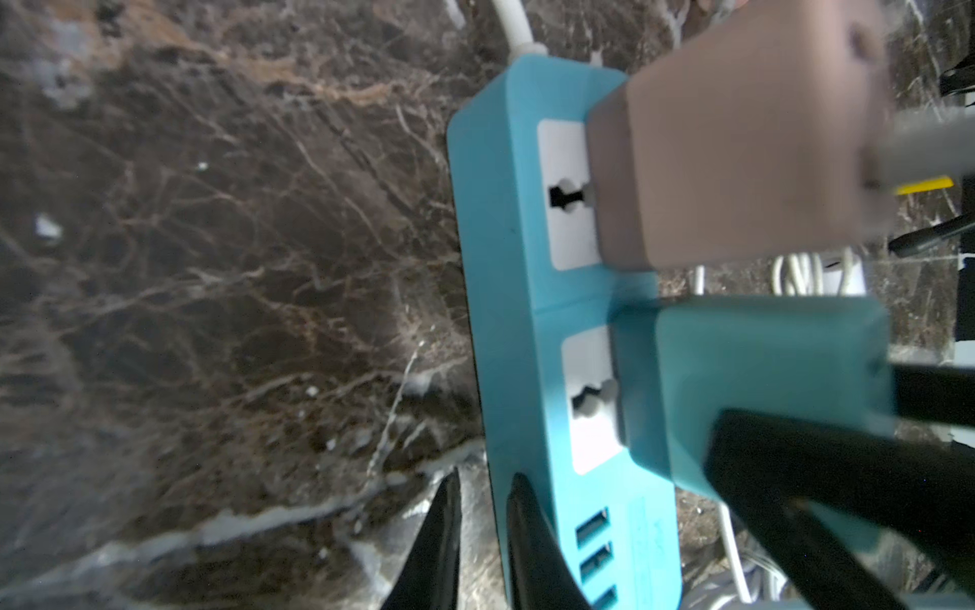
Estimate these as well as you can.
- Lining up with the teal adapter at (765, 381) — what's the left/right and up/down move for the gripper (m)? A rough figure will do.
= right: 0.05 and up: 0.05
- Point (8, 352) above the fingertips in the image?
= yes
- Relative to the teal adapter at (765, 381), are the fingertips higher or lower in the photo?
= lower
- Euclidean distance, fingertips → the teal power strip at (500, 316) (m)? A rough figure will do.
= 0.05
